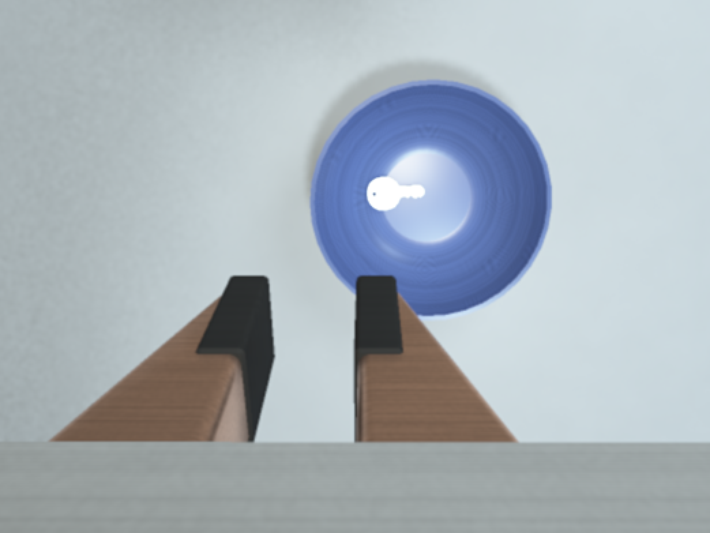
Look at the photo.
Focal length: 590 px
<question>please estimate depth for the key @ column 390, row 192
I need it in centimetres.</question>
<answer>~43.7 cm.</answer>
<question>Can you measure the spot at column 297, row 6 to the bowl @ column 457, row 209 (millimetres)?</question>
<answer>~187 mm.</answer>
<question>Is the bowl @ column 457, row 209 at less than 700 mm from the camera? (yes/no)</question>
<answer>Yes.</answer>
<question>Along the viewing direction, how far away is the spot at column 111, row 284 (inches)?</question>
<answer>~18.7 in.</answer>
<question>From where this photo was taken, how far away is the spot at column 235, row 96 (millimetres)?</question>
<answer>~437 mm.</answer>
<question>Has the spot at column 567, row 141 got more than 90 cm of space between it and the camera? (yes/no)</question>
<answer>No.</answer>
